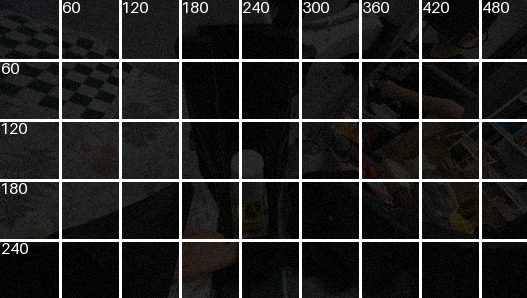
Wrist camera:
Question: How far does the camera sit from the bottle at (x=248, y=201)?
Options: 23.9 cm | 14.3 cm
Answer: 14.3 cm

